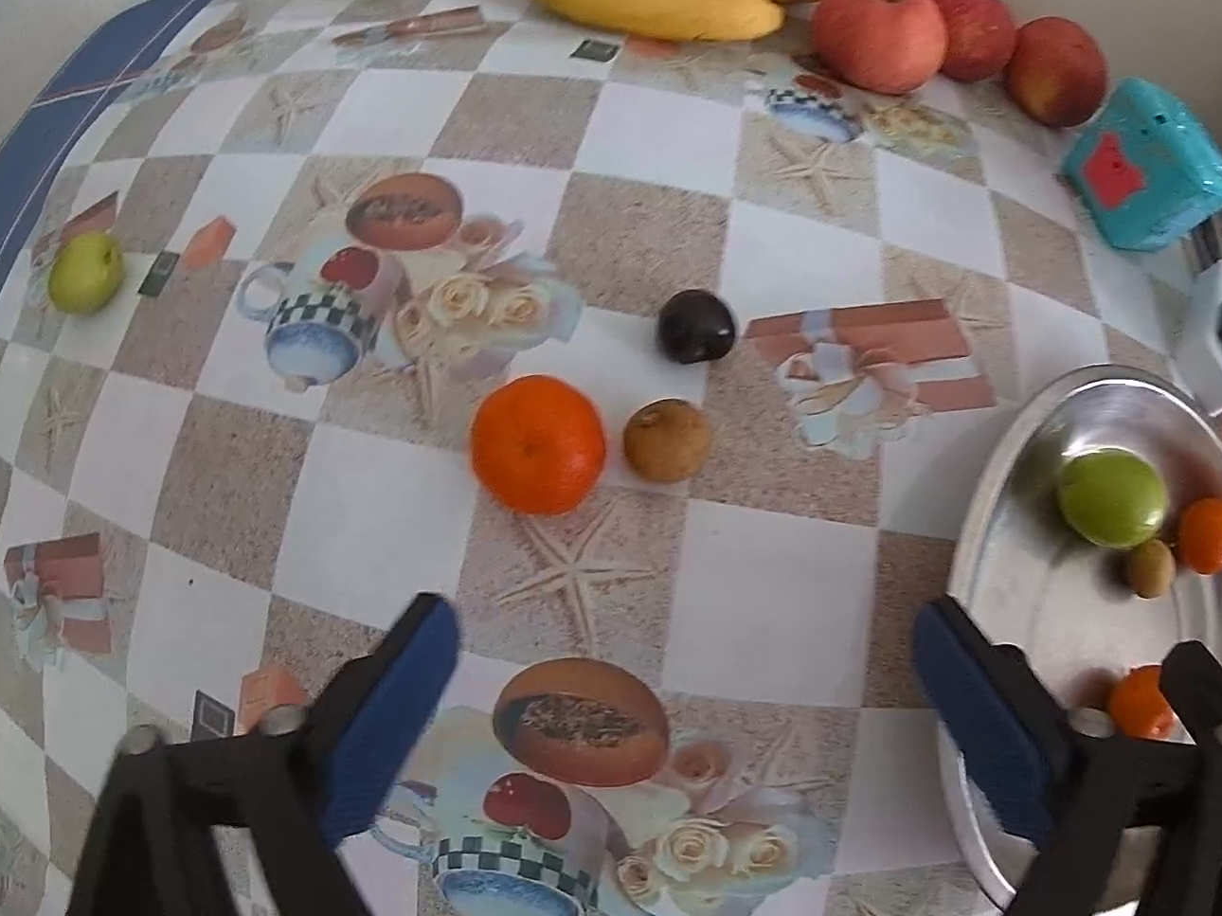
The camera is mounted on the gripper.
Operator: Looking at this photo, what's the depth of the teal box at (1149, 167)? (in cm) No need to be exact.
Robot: 21 cm
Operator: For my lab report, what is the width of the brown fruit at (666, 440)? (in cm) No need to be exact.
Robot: 3 cm
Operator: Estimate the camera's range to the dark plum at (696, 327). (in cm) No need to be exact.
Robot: 18 cm
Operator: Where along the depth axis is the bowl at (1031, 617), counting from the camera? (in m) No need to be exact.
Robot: 0.19 m
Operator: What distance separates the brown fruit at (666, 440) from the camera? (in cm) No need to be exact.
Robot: 17 cm
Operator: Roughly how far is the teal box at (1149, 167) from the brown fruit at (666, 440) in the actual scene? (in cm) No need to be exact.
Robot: 30 cm
